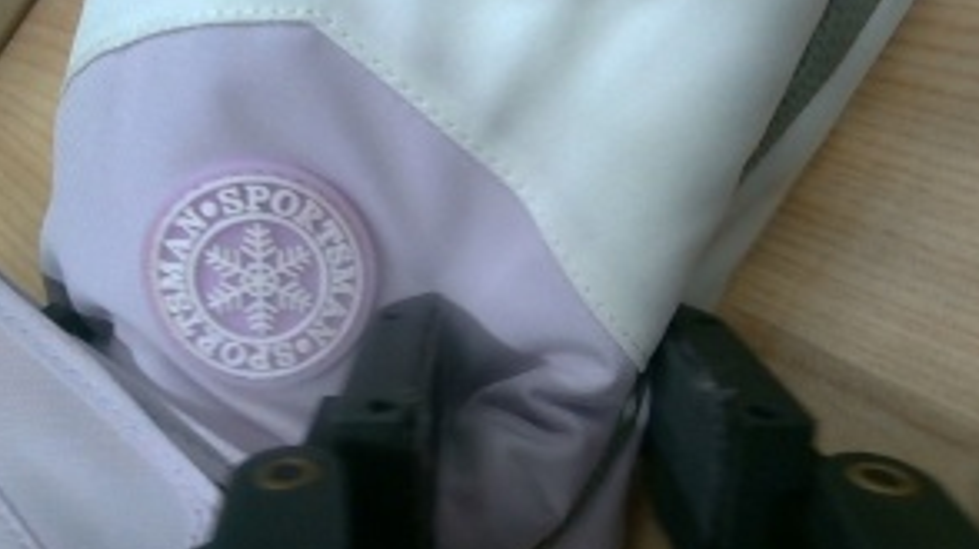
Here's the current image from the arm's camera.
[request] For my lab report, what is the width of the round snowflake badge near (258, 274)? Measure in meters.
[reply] 0.029 meters
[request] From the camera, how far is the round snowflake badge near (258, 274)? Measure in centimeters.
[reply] 9.3 centimeters
